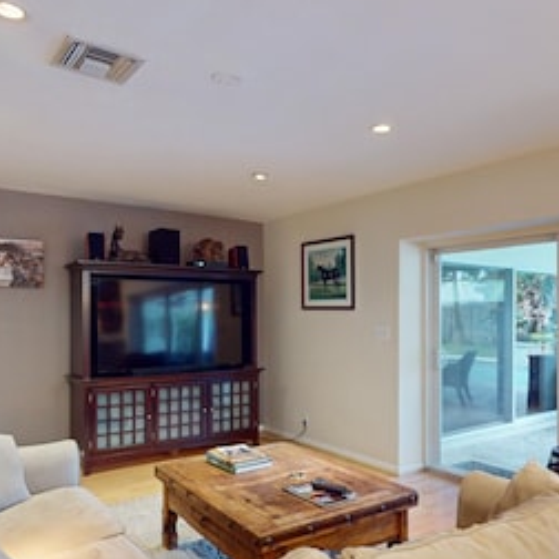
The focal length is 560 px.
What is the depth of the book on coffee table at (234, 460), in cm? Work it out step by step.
Opposite edges: (208, 463), (268, 455)
Physical size ≈ 31.6 cm
Size in the image = √((268 - 208)² + (463 - 455)²) = 61 px
Distance from the camera = focal length · physical size / size in the image = 560 · 31.6 / 61 = 290.1 cm
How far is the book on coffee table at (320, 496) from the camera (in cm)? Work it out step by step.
Opposite edges: (283, 490), (354, 499)
Physical size ≈ 31.1 cm
Size in the image = √((354 - 283)² + (499 - 490)²) = 72 px
Distance from the camera = focal length · physical size / size in the image = 560 · 31.1 / 72 = 241.9 cm
